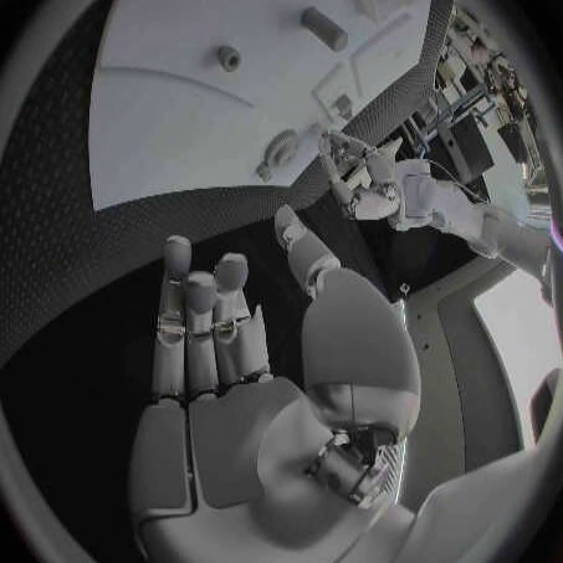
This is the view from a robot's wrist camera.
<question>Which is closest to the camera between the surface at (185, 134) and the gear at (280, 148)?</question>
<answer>surface at (185, 134)</answer>
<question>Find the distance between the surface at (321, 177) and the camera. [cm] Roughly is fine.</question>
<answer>49</answer>
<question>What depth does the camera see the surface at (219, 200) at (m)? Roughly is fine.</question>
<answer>0.25</answer>
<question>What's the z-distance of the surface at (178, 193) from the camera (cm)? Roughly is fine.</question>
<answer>17</answer>
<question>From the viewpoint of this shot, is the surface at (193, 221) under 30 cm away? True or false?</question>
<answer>True</answer>
